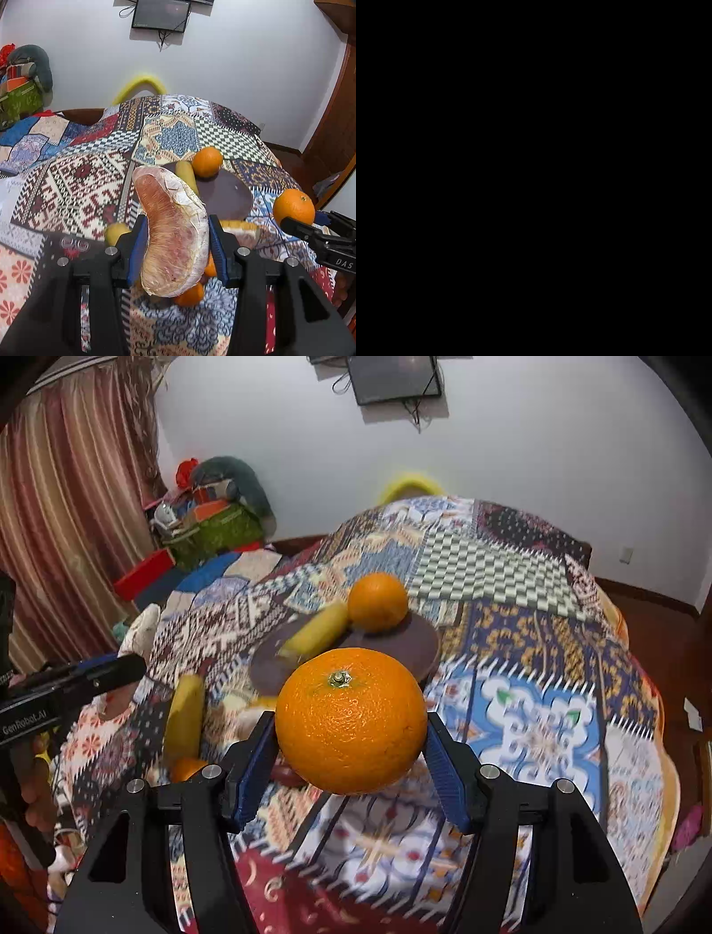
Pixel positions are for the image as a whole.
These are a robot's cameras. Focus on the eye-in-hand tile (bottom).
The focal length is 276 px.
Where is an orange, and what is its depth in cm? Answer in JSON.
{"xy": [351, 720], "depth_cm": 9.1}
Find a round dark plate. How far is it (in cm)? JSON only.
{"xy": [423, 641], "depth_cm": 26.4}
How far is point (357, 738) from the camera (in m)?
0.089
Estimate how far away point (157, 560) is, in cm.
90.7
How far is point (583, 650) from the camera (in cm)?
20.8
